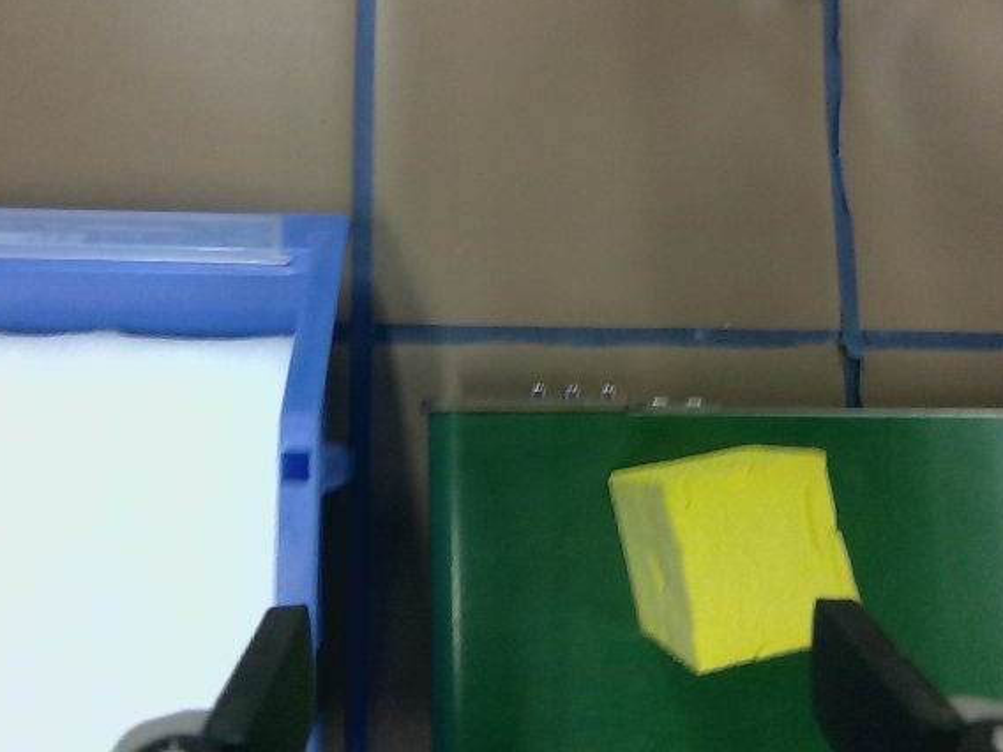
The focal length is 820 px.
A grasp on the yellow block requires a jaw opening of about 3.1 inches.
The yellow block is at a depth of 11.3 inches.
